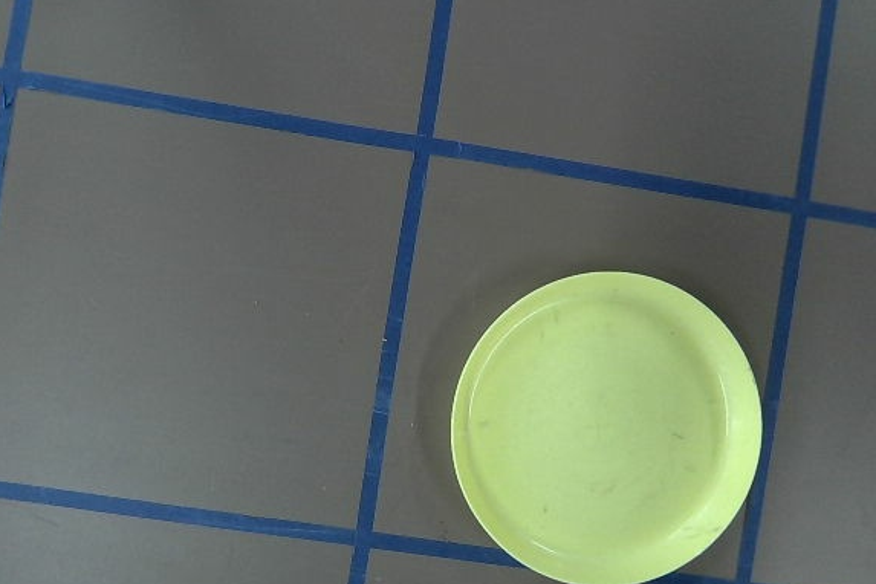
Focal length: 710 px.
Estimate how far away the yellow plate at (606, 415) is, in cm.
41.8
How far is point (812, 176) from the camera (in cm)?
43.0
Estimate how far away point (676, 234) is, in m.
0.427
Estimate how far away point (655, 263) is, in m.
0.427
